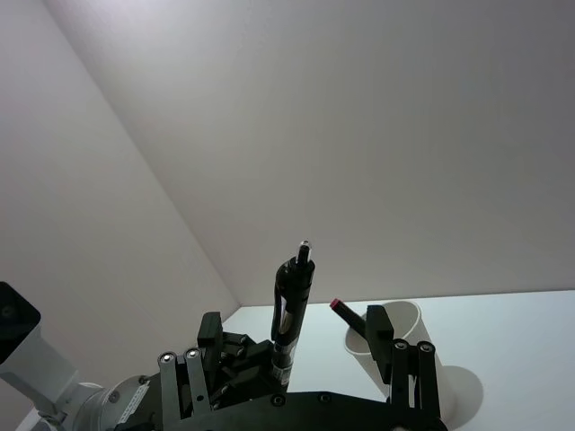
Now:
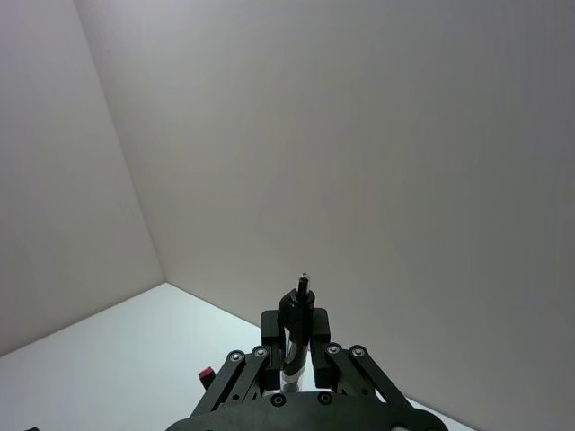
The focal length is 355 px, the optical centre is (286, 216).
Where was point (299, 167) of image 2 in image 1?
[343, 134]
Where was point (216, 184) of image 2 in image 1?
[271, 186]
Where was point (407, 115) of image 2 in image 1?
[422, 49]
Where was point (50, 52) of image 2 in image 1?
[95, 136]
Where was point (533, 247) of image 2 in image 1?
[561, 102]
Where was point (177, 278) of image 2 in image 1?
[250, 298]
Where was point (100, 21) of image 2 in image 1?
[129, 97]
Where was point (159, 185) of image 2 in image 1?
[214, 215]
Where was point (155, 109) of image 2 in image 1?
[197, 147]
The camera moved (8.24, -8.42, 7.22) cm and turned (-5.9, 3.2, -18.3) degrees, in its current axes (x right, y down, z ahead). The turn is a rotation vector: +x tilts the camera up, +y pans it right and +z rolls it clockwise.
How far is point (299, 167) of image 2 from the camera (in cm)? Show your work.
Same point in image 1: (343, 134)
Lens distortion: small
Corrected for the turn = (343, 134) rotated by (5.9, -3.2, 18.3) degrees = (353, 116)
Shift in x = 353 - 299 = 54 px
Pixels from centre = 353 - 286 = 67 px
Depth = (focal length * move right - pixels from centre * move ahead) / shift = (355 * 8.24 - 67 * 7.22) / 54 = (2925.2 - 483.74) / 54 = 2441.46 / 54 = 45.2 cm
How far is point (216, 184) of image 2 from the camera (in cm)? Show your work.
Same point in image 1: (271, 186)
Lens distortion: small
Corrected for the turn = (271, 186) rotated by (5.9, -3.2, 18.3) degrees = (267, 143)
Shift in x = 267 - 216 = 51 px
Pixels from centre = 267 - 286 = -19 px
Depth = (focal length * move right - pixels from centre * move ahead) / shift = (355 * 8.24 - (-19) * 7.22) / 51 = (2925.2 - (-137.18)) / 51 = 3062.38 / 51 = 60.0 cm
